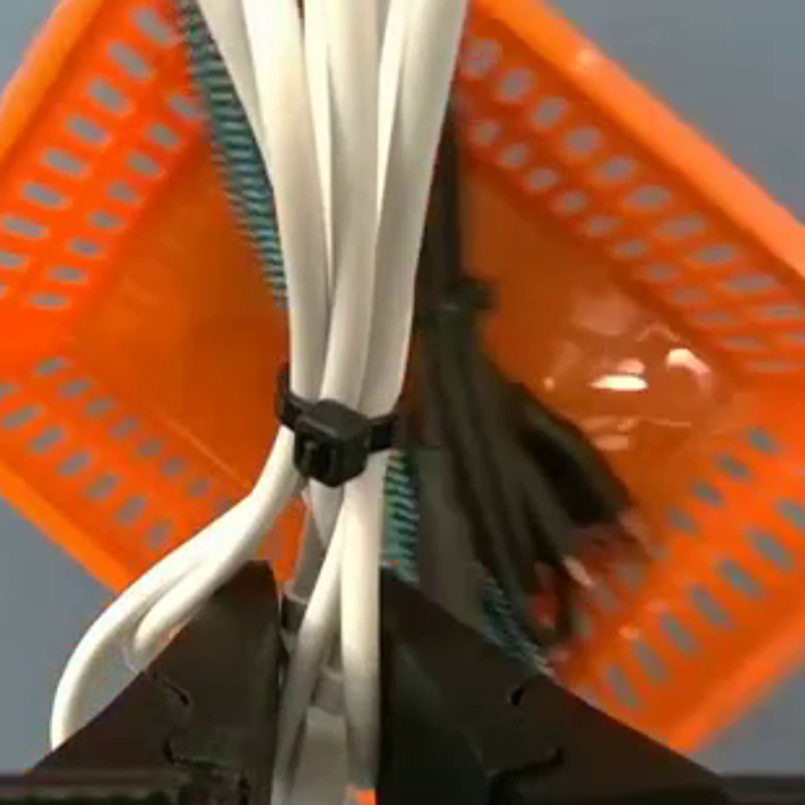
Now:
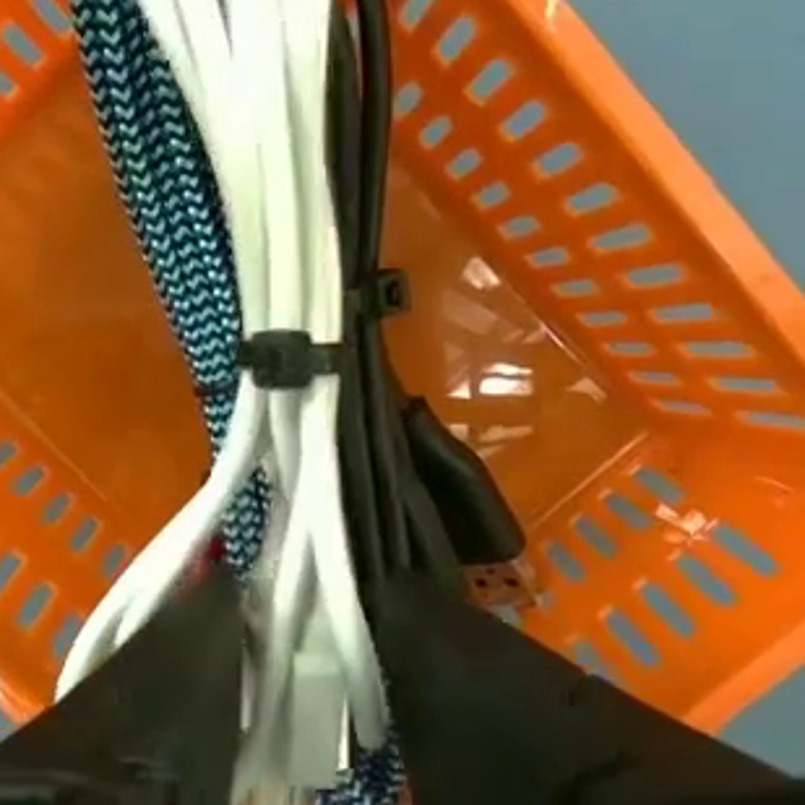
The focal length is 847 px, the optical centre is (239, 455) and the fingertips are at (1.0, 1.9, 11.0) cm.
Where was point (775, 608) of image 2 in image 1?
out of view
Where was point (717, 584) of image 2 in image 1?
out of view
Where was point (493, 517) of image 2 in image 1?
[600, 483]
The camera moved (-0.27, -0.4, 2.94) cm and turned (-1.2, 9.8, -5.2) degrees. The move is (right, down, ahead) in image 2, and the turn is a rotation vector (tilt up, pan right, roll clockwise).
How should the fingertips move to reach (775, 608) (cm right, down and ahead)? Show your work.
Same point in image 1: out of view, so can't triangulate
Depth by eye ≈ 11.8 cm
Right of the camera = (x - centre x) × depth / focal length = (775 - 239) × 11.8 / 847 = 7.5 cm
Down from the camera = (y - centre y) × depth / focal length = (608 - 455) × 11.8 / 847 = 2.1 cm
From the fingertips = (right, down, depth) - fingertips = (7.5, 2.1, 11.8) - (1.0, 1.9, 11.0) = (6.5, 0.2, 0.8) cm
Would the fingertips close on that exact spot? no
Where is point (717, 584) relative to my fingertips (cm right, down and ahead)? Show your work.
Same point in image 1: out of view, so can't triangulate
Depth by eye ≈ 12.8 cm
Right of the camera = (x - centre x) × depth / focal length = (717 - 239) × 12.8 / 847 = 7.2 cm
Down from the camera = (y - centre y) × depth / focal length = (584 - 455) × 12.8 / 847 = 1.9 cm
From the fingertips = (right, down, depth) - fingertips = (7.2, 1.9, 12.8) - (1.0, 1.9, 11.0) = (6.2, 0.0, 1.8) cm
Would the fingertips close on that exact spot? no
